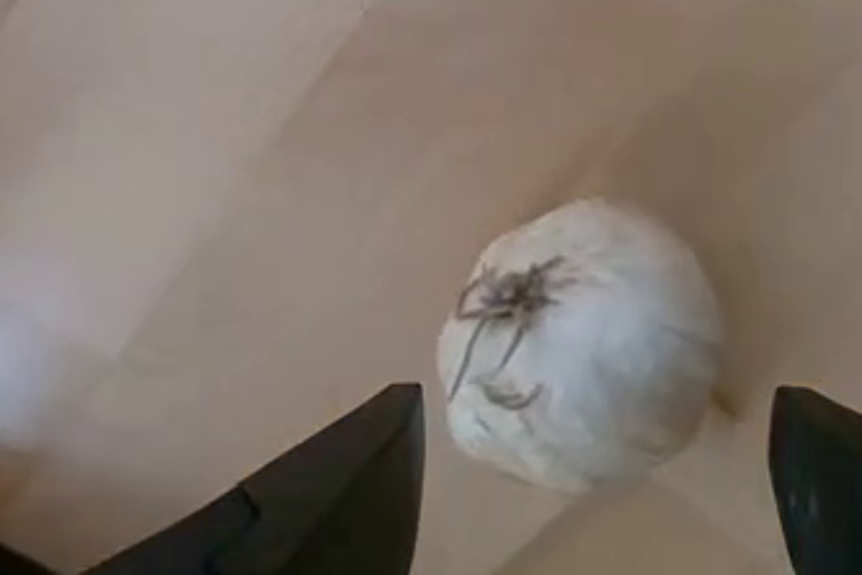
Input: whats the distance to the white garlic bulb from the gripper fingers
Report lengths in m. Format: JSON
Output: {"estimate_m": 0.014}
